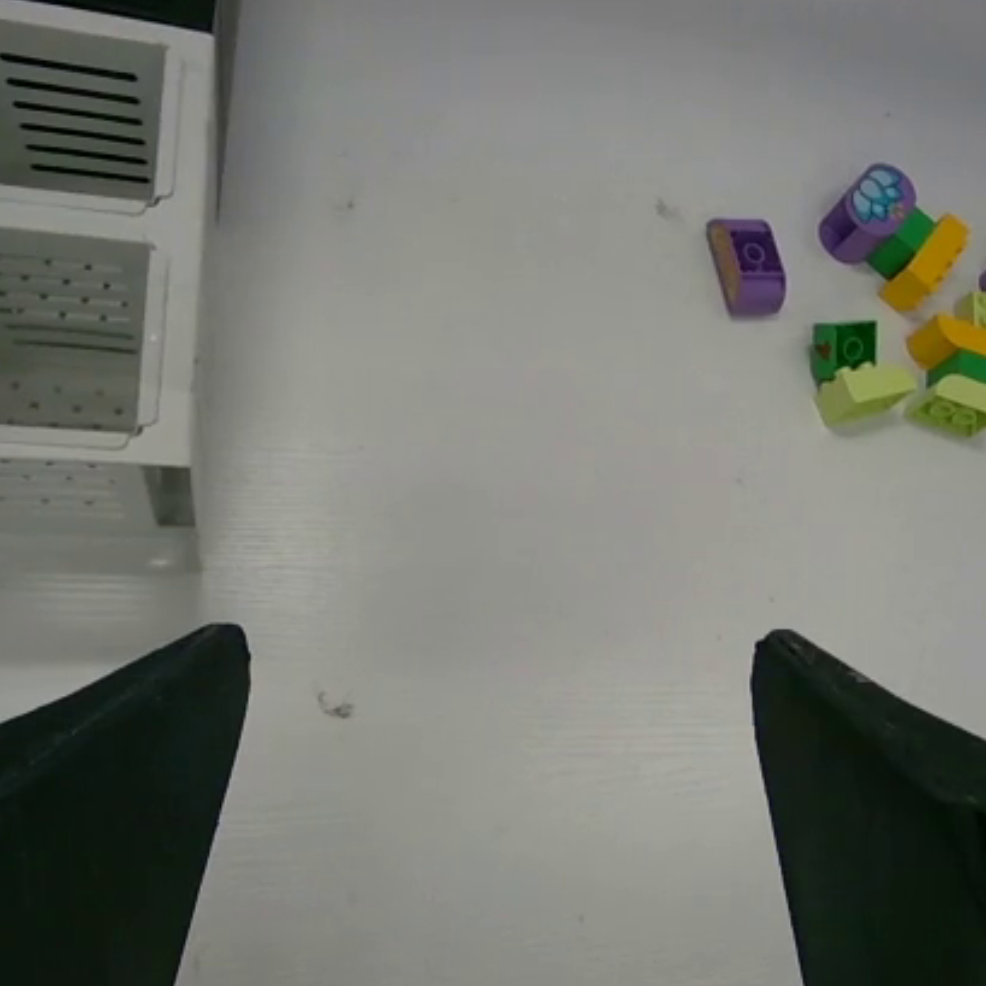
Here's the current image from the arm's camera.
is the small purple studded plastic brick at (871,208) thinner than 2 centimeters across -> No
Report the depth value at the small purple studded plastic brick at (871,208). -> 575 millimeters
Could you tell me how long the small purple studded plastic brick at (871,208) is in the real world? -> 68 millimeters
